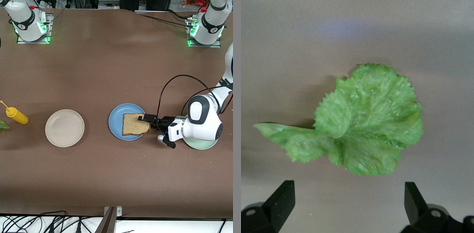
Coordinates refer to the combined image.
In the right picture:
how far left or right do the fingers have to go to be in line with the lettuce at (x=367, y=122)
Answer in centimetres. Right 1.5 cm
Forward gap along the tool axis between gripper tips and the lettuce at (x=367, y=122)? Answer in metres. 0.033 m
